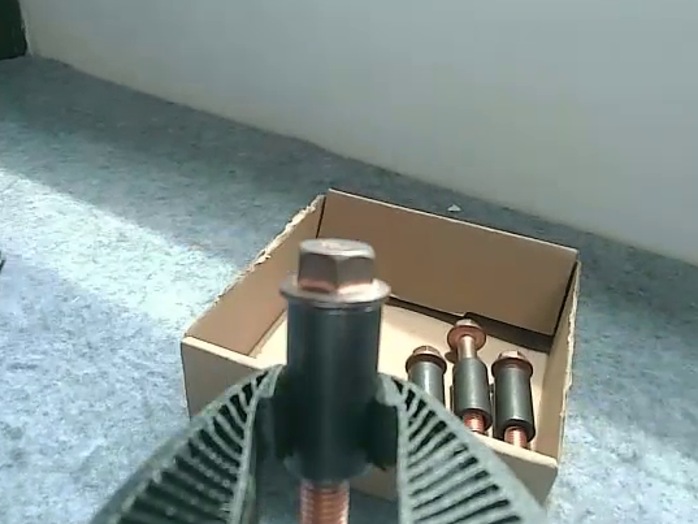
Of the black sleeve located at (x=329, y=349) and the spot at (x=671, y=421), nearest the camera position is the black sleeve located at (x=329, y=349).
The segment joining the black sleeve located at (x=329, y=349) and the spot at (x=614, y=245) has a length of 38 cm.
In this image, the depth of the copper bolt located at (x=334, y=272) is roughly 10 cm.
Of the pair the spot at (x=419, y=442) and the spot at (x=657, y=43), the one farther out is the spot at (x=657, y=43).
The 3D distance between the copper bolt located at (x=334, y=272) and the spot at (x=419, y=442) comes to 3 cm.
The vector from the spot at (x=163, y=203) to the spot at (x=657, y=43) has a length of 35 cm.
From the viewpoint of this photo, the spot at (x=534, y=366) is 31 cm away.
